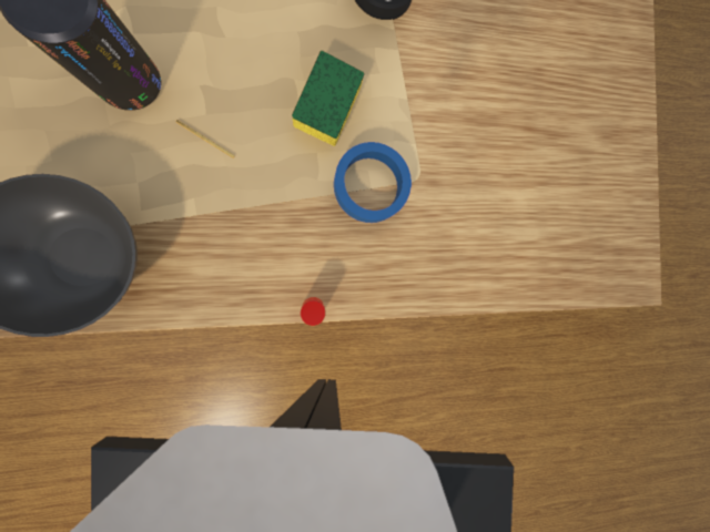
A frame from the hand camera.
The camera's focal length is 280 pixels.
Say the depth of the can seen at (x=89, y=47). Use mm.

Around 249 mm.

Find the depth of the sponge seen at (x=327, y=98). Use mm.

Approximately 347 mm.

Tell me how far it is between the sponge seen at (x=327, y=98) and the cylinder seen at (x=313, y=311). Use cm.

About 26.3 cm apart.

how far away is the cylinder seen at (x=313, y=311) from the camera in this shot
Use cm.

That's 32.9 cm.

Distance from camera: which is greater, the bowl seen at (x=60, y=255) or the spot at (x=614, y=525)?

My answer is the spot at (x=614, y=525).

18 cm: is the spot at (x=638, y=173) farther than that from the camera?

yep

